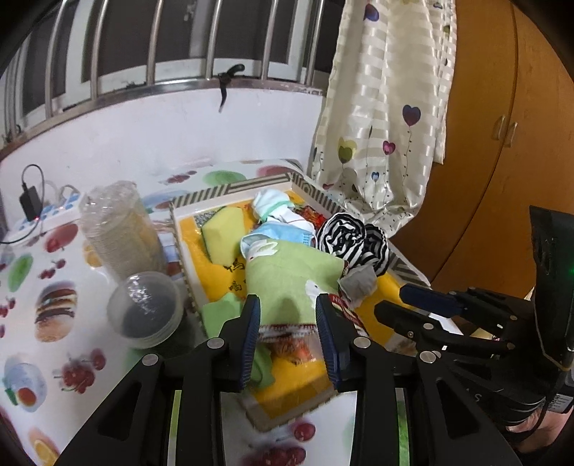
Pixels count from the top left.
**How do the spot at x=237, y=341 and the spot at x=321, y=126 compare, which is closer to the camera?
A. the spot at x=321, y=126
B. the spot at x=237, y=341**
B. the spot at x=237, y=341

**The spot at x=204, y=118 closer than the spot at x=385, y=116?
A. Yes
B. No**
A. Yes

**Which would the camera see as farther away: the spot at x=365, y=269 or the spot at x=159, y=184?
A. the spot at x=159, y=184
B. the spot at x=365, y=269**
A. the spot at x=159, y=184

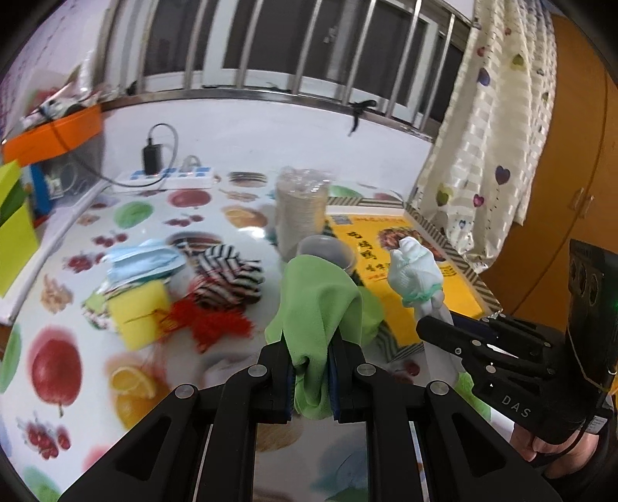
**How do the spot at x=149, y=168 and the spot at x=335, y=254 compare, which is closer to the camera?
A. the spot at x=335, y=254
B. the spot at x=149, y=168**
A. the spot at x=335, y=254

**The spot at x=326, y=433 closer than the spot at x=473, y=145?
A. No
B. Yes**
B. Yes

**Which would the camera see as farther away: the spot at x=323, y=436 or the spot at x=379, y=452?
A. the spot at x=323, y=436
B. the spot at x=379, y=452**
A. the spot at x=323, y=436

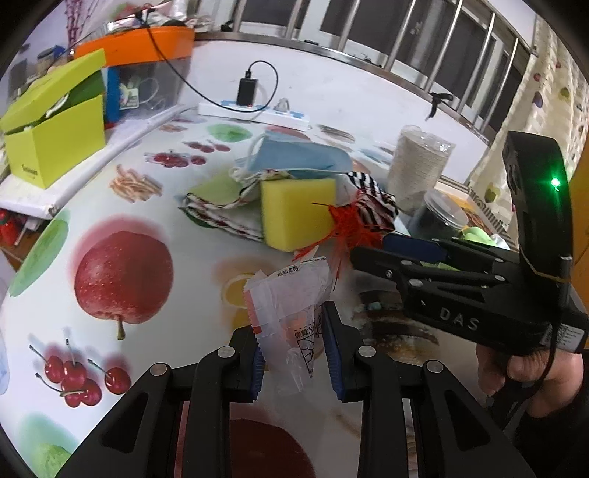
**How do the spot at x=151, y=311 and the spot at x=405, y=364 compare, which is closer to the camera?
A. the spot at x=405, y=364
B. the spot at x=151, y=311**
A. the spot at x=405, y=364

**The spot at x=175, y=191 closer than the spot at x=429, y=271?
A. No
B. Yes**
A. No

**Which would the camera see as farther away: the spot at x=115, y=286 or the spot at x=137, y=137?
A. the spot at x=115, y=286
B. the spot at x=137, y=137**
B. the spot at x=137, y=137

